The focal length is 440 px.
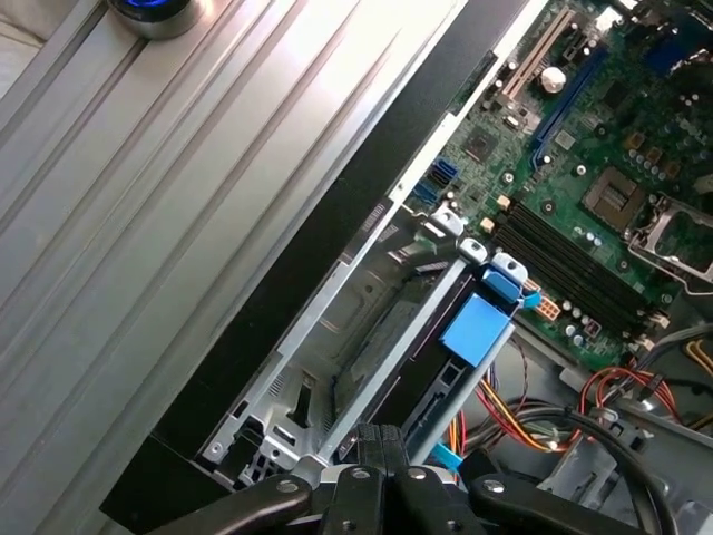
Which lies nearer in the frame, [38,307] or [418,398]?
[418,398]

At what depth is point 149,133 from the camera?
0.341m

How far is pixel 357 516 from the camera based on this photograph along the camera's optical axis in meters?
0.087

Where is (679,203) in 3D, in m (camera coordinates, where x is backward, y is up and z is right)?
(-0.336, 0.054, 0.249)

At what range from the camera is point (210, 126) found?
0.344 meters

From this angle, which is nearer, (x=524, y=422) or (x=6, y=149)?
(x=524, y=422)

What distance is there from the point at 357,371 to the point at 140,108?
0.860 feet

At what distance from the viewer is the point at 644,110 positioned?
343mm

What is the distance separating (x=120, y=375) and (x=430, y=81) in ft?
1.013

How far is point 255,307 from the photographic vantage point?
0.555 ft

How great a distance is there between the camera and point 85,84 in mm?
338

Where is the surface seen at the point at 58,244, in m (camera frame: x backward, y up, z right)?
(-0.336, 0.022, -0.230)

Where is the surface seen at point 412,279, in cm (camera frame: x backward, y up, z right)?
(-32.0, -0.4, 4.1)

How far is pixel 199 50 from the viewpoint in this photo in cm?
34.4

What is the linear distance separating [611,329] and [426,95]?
257mm

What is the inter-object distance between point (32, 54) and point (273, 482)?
681 mm

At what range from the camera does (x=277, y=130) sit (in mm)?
347

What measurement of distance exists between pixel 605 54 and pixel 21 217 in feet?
1.540

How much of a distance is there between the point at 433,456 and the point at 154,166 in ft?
0.949

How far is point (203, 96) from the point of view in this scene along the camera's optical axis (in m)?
0.344

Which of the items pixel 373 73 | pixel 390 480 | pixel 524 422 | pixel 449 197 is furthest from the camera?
pixel 373 73

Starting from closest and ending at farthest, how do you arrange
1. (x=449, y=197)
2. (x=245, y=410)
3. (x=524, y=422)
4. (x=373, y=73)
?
(x=245, y=410) → (x=524, y=422) → (x=449, y=197) → (x=373, y=73)
